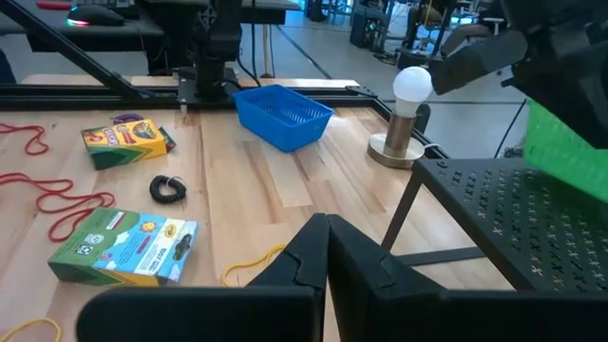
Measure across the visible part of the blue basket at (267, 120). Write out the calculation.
Actual size ≈ 16.9 cm
Edge pixels: (233, 95), (320, 136)
Size in pixels = sqrt((320 - 233)^2 + (136 - 95)^2) = 96 px
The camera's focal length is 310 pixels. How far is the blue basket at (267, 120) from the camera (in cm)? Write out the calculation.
Depth = focal length * actual size / size in pixels = 310 * 16.9 / 96 = 54.6 cm
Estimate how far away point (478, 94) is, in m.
3.721
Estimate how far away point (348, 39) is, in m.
5.091
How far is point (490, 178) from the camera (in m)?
0.259
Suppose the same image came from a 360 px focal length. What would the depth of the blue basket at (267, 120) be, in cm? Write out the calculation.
Depth = focal length * actual size / size in pixels = 360 * 16.9 / 96 = 63.4 cm
